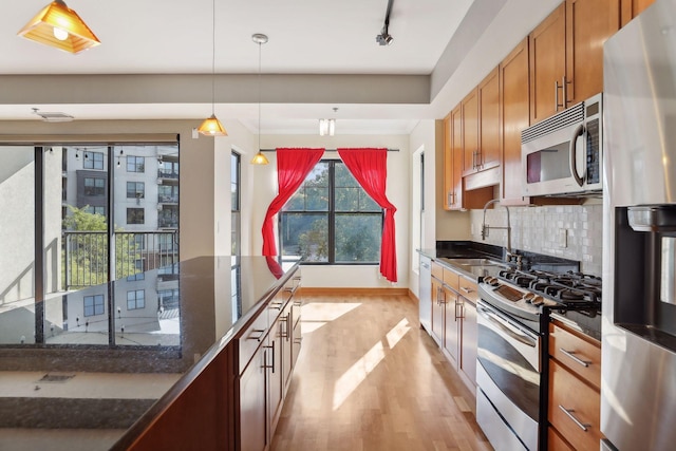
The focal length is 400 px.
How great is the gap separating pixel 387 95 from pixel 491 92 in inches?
42.8

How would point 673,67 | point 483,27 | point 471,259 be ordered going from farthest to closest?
1. point 471,259
2. point 483,27
3. point 673,67

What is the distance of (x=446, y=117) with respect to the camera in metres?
4.34

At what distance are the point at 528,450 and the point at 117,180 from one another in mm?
4954

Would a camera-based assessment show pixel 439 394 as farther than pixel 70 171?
No

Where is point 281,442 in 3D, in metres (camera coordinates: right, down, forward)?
(-0.31, 1.21, 2.22)

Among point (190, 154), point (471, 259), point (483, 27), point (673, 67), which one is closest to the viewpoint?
point (673, 67)

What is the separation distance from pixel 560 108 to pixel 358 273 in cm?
458

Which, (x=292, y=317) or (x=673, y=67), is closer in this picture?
(x=673, y=67)

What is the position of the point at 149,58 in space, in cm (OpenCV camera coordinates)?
(-163, -145, 346)

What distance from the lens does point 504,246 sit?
11.5 ft

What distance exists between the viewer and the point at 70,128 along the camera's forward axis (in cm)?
460

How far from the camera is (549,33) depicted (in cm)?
219

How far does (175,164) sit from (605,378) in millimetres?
4676

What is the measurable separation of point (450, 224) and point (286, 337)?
2.56 m

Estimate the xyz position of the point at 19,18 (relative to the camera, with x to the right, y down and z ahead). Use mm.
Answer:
(-2247, -1461, 2814)

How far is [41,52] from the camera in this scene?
3322mm

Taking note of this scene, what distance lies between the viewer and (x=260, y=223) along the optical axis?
6359 millimetres

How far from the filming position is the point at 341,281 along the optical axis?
636cm

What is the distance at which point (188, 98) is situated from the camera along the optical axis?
12.6 ft

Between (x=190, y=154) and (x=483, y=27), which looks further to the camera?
(x=190, y=154)

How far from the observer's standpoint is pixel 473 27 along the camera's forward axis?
2.57 meters

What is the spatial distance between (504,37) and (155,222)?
4.21 m
